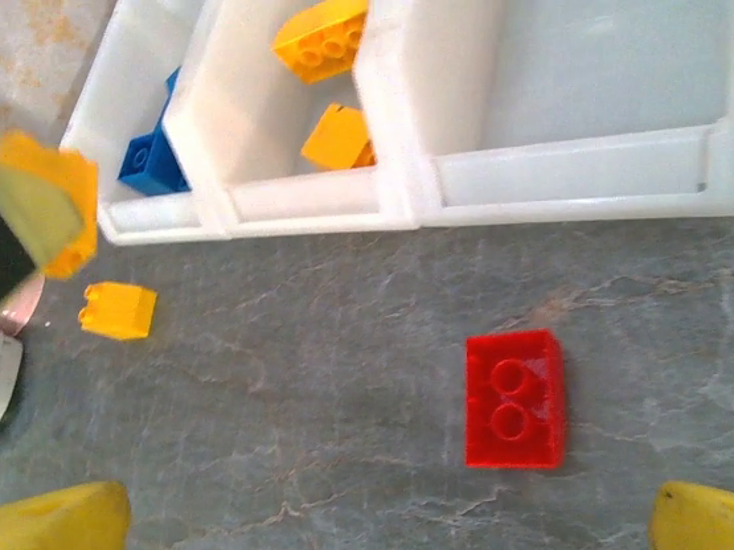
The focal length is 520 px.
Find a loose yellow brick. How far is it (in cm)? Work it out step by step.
Pixel: (121, 311)
Edge pixels: (111, 337), (122, 283)
Size in pixels = sqrt((122 - 111)^2 + (337 - 283)^2) = 55 px
Real size ≈ 3.7 cm
Depth = focal length * real size / size in pixels = 520 * 3.7 / 55 = 35.0 cm
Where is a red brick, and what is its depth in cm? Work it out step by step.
Pixel: (516, 398)
Edge pixels: (515, 332), (515, 467)
Size in pixels = 467 - 332 = 135 px
Real size ≈ 4.7 cm
Depth = focal length * real size / size in pixels = 520 * 4.7 / 135 = 18.1 cm
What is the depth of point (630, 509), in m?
0.17
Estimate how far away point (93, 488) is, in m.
0.09
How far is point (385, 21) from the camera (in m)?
0.19
